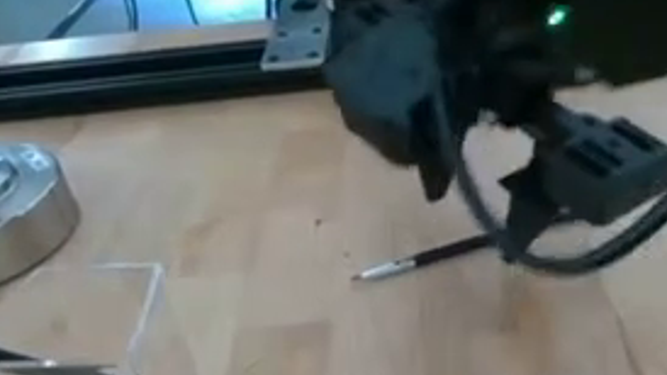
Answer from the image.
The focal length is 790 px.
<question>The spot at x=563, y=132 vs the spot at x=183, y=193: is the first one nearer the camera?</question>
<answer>Yes.</answer>
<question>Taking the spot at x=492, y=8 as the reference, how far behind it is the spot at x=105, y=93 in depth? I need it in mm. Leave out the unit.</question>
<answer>367</answer>
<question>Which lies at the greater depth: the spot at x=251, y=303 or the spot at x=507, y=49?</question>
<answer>spot at x=251, y=303</answer>
